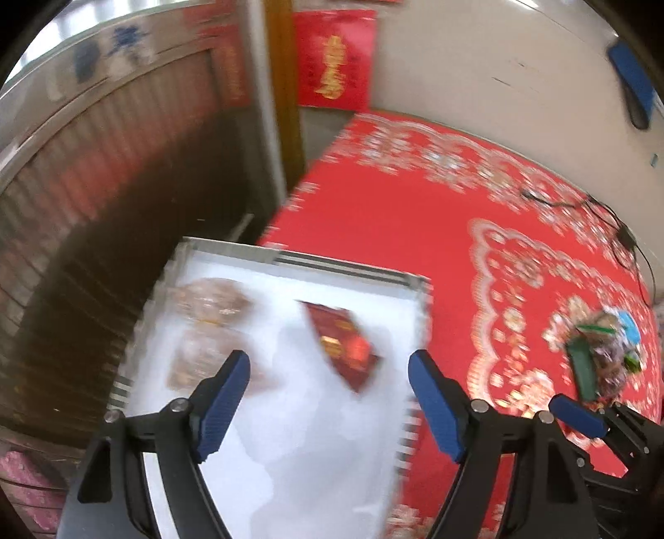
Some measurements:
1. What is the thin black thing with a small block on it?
A cable
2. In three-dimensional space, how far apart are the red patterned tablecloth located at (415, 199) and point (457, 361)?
About 20.3 centimeters.
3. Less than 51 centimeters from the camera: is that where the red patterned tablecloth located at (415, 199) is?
Yes.
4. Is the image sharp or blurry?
Somewhat soft and blurry
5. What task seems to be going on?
A robot gripper seems to be picking up or sorting small packaged items on a table.
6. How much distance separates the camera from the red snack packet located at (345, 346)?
About 16.2 centimeters.
